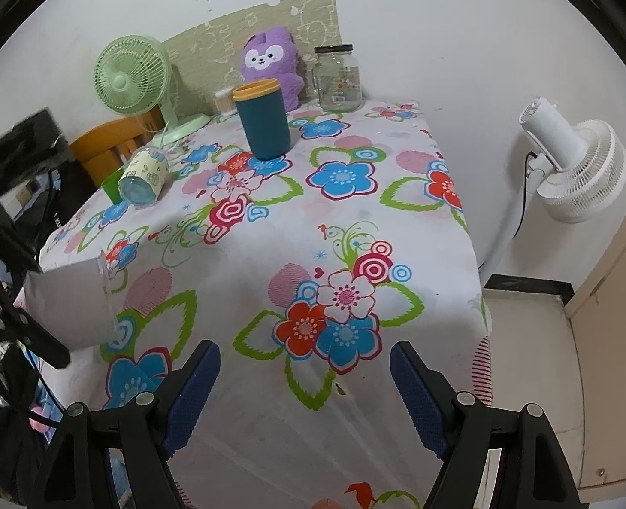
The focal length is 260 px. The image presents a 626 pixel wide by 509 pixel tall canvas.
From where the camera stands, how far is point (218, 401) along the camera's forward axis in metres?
0.139

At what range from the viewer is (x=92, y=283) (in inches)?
5.35

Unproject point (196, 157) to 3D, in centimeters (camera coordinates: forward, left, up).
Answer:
(42.0, 20.6, 17.8)

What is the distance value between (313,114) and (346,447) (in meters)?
0.530

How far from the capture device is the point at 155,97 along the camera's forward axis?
0.451 meters

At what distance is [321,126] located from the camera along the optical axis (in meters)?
0.418

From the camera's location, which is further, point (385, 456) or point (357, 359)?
point (357, 359)

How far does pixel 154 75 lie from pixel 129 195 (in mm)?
330

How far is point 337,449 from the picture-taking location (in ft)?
0.371

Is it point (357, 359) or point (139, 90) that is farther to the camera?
point (139, 90)

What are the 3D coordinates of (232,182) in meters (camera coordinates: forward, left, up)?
(0.318, 0.102, 0.093)

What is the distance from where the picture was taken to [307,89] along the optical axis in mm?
544

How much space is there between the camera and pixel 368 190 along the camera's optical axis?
266mm

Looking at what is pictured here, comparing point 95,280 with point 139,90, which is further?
point 139,90

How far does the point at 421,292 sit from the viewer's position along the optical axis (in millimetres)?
175

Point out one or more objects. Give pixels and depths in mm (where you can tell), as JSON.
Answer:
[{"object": "glass jar", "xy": [337, 79]}, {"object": "teal tumbler", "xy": [264, 120], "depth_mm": 309}, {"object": "floral tablecloth", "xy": [349, 223], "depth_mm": 235}, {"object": "cup", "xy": [71, 306]}]

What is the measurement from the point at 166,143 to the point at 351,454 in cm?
70.2
